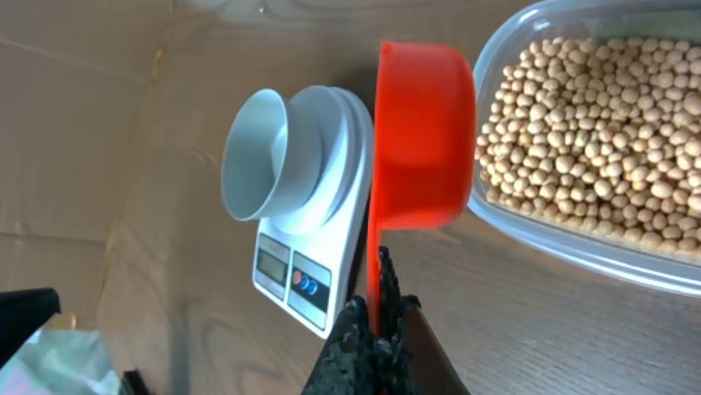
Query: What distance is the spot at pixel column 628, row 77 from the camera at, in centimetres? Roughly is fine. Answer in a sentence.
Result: Relative to the camera, the spot at pixel column 628, row 77 sits at a depth of 20 cm.
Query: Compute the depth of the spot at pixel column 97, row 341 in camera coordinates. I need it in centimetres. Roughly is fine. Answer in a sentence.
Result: The estimated depth of the spot at pixel column 97, row 341 from the camera is 111 cm.
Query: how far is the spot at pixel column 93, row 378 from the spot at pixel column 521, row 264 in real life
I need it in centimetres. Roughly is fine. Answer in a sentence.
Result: Measured in 3D, the distance from the spot at pixel column 521, row 264 to the spot at pixel column 93, row 378 is 117 cm.
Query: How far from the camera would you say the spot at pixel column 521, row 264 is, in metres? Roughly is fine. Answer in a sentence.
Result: The distance between the lens and the spot at pixel column 521, row 264 is 0.28 m.
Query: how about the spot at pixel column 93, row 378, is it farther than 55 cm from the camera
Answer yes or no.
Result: Yes
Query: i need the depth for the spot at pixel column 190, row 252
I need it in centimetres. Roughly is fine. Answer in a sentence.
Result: The distance from the camera to the spot at pixel column 190, row 252 is 70 cm.
